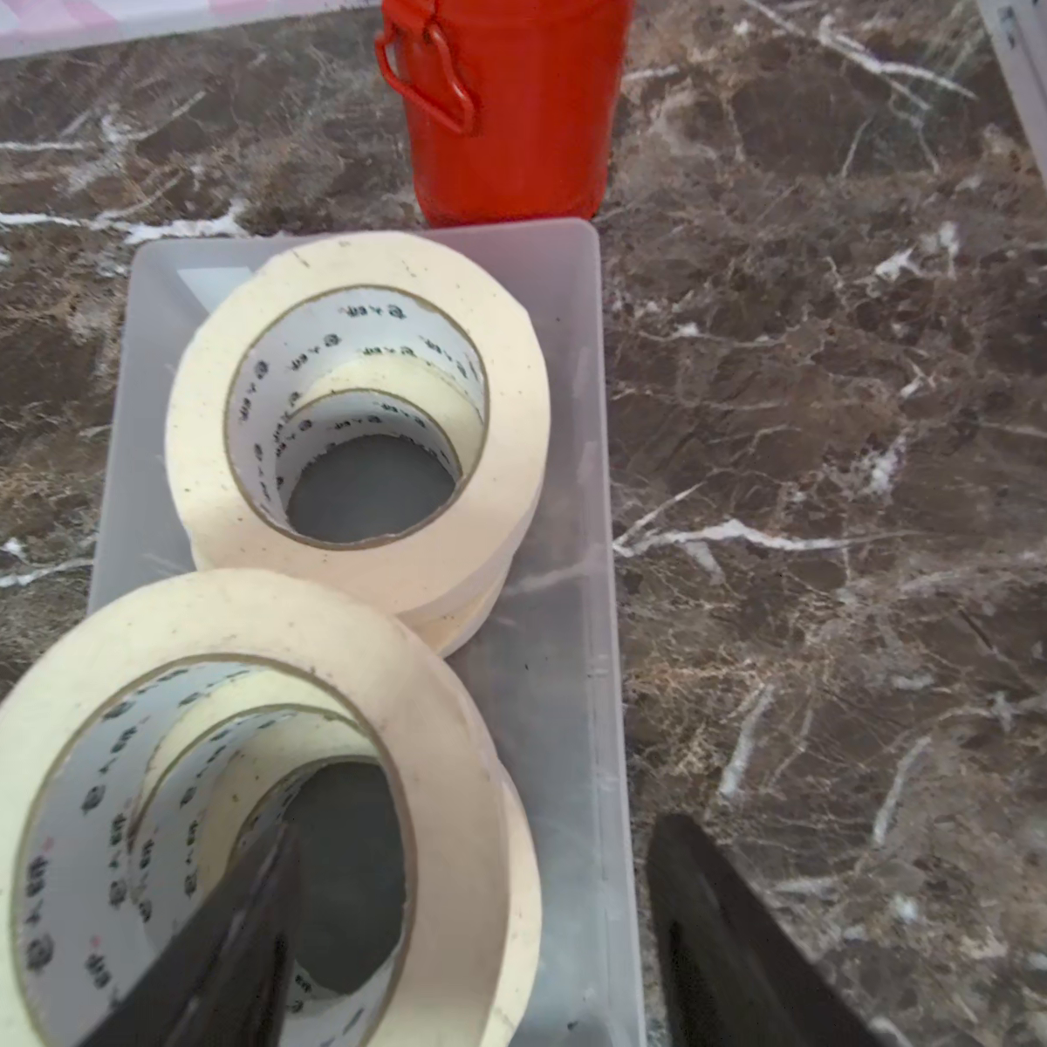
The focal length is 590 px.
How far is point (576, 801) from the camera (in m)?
0.216
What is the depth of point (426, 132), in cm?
22.9
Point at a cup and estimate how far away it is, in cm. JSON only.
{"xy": [502, 110], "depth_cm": 20.6}
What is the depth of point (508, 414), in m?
0.172
